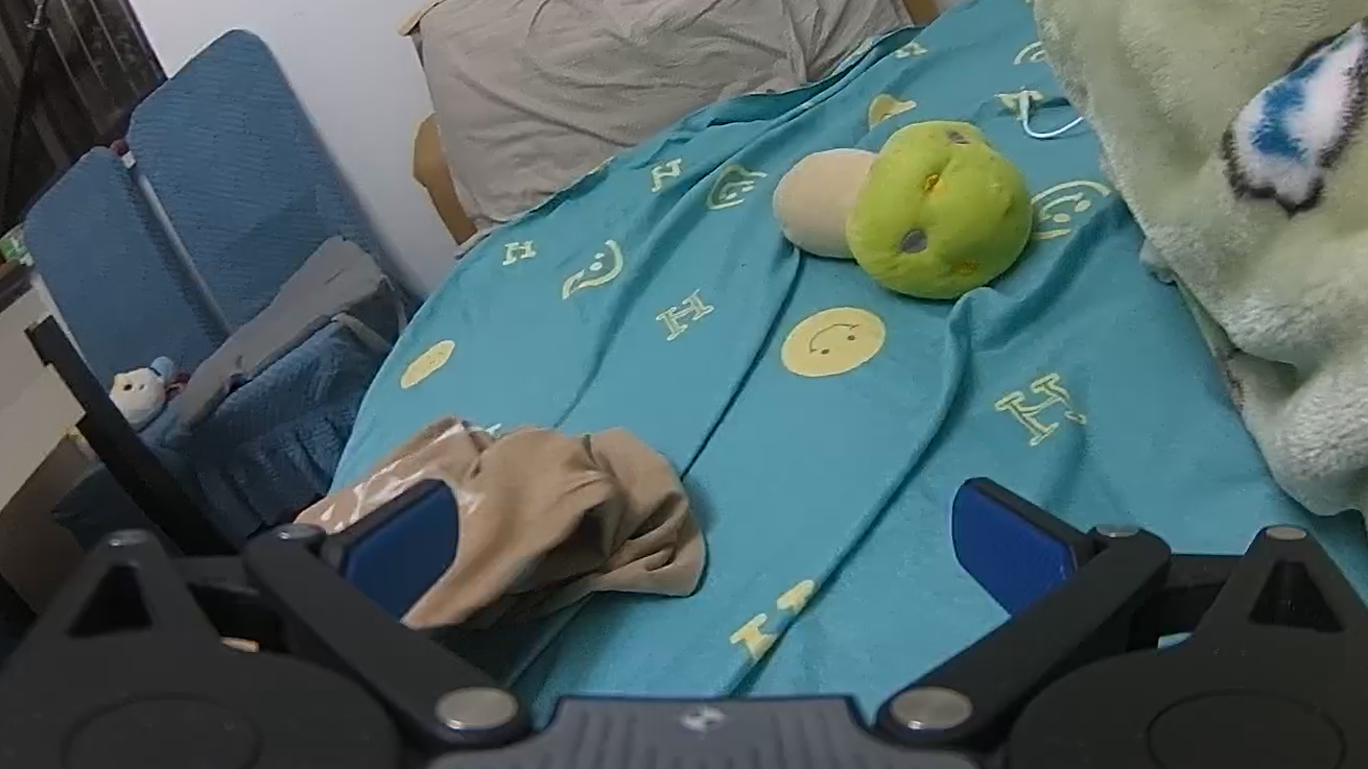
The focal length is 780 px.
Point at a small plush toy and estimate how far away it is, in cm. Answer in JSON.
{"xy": [934, 212], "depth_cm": 46.6}
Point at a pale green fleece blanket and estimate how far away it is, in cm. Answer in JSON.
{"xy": [1294, 52], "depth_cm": 20.5}
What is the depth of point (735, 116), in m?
0.948
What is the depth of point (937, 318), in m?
0.471
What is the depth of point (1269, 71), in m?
0.213
